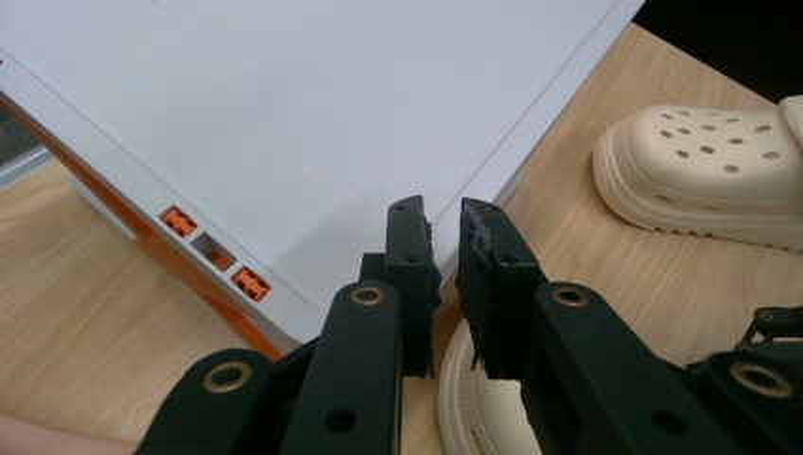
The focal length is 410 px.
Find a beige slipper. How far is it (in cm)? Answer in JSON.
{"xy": [697, 167], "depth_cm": 29.8}
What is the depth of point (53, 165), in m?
0.295
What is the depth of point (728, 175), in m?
0.298
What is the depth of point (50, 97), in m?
0.111
